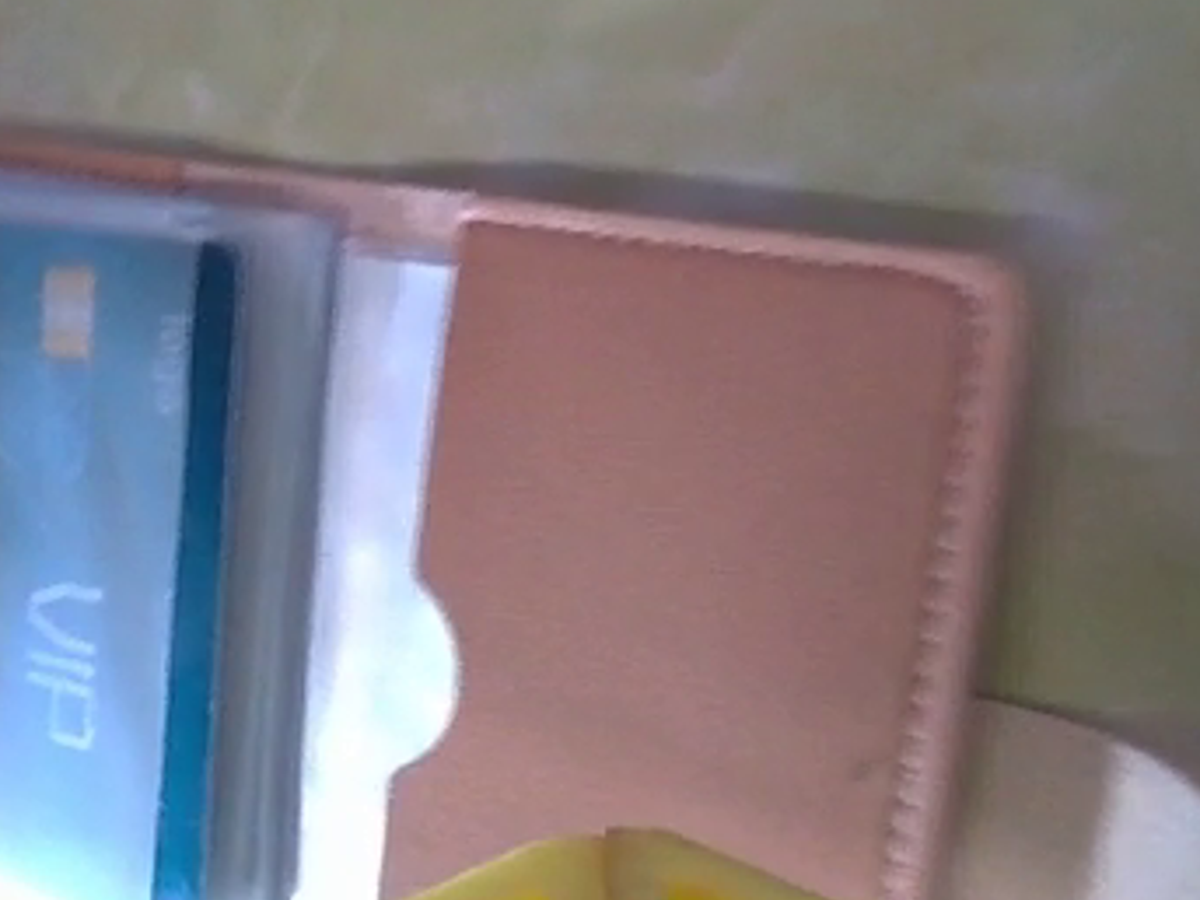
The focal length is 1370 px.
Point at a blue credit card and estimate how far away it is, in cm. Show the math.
Pixel: (75, 348)
Edges: (44, 890), (81, 229)
Apparent size = √((81 − 44)² + (890 − 229)²) = 662 px
True size ≈ 8.6 cm
Distance = focal length × true size ÷ apparent size = 1370 × 8.6 ÷ 662 = 17.8 cm
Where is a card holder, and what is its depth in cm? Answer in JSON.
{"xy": [613, 502], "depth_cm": 14.7}
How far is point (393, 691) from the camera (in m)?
0.157
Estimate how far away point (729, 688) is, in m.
0.142
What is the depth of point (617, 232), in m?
0.146
